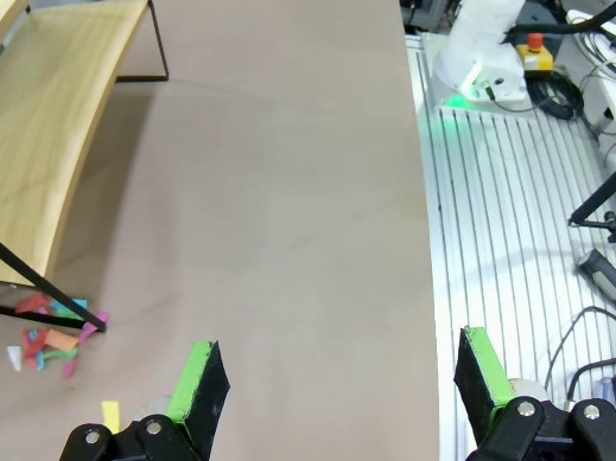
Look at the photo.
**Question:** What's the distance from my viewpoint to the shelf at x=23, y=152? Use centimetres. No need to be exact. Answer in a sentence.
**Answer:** Along the camera's viewing axis, the shelf at x=23, y=152 is 38 centimetres out.

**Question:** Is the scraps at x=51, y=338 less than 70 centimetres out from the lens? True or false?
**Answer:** true

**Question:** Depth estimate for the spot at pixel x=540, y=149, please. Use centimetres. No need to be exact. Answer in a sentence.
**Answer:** The spot at pixel x=540, y=149 lies at roughly 82 centimetres from the camera.

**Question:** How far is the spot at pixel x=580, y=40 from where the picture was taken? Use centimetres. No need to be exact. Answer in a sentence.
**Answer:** In camera coordinates, the spot at pixel x=580, y=40 has a depth of 84 centimetres.

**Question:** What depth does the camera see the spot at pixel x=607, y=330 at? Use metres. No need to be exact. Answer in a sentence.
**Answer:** Measured from the camera, the spot at pixel x=607, y=330 is 0.65 metres away.

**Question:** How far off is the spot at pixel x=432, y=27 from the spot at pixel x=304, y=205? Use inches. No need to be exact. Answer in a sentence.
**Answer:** The direct distance between the spot at pixel x=304, y=205 and the spot at pixel x=432, y=27 works out to 74 inches.

